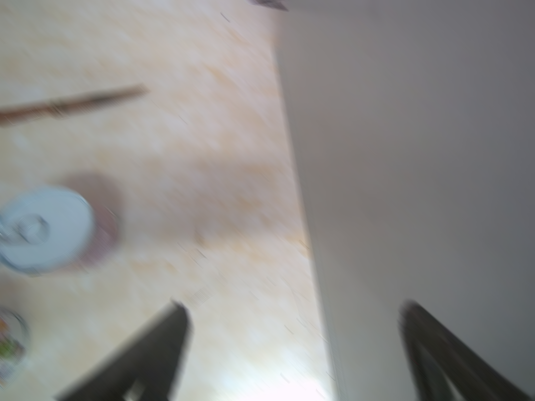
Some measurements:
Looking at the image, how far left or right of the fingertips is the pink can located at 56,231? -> 0.22 m to the left
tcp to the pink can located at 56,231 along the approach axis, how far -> 0.11 m
